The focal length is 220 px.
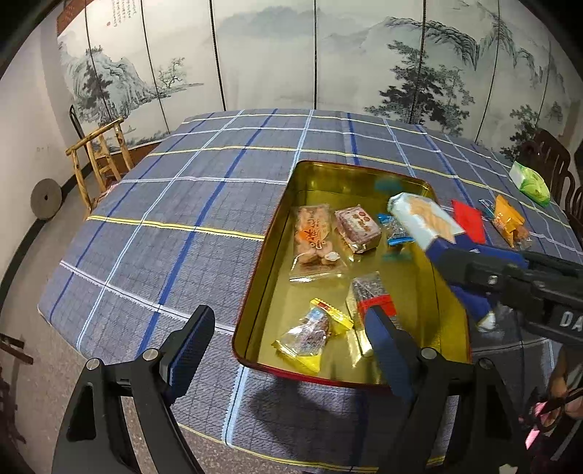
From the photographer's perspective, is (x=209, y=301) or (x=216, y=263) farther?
(x=216, y=263)

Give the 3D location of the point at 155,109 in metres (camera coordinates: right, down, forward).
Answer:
(-0.881, -0.906, 1.067)

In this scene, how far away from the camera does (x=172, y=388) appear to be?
61 millimetres

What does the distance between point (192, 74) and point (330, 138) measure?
41.87 inches

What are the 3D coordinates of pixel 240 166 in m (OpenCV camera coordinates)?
(-0.084, -0.137, 0.355)

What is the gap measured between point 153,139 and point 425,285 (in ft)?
5.719

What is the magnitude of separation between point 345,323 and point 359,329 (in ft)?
0.043

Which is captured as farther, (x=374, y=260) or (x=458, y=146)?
(x=458, y=146)

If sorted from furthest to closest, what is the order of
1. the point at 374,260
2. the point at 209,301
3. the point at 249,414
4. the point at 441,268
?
1. the point at 374,260
2. the point at 209,301
3. the point at 249,414
4. the point at 441,268

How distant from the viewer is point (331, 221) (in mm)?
238

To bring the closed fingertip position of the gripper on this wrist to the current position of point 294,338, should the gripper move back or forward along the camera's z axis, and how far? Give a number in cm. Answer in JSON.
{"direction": "forward", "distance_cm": 3.1}

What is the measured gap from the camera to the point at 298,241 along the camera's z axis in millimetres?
225

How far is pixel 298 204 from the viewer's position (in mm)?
281

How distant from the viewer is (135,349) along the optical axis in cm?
16.7

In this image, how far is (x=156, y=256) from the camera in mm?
241

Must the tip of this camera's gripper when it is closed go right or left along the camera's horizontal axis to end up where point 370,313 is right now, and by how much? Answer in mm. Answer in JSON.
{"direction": "right", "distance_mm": 41}

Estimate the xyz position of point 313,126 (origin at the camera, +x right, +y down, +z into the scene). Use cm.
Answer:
(5.3, -27.9, 46.2)

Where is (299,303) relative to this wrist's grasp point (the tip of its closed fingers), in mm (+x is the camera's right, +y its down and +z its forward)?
(8, 16, 71)

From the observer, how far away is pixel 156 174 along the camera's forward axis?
1.209ft

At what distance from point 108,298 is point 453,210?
49.6 cm

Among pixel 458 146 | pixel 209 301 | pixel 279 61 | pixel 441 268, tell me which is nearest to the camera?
pixel 441 268

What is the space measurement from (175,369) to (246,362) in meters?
0.066

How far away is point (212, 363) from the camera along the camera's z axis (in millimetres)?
166

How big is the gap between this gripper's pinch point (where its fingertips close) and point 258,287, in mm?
56

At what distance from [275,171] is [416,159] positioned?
28.5 cm

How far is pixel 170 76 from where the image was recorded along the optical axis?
0.886 metres

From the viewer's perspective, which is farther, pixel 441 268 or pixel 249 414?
pixel 249 414
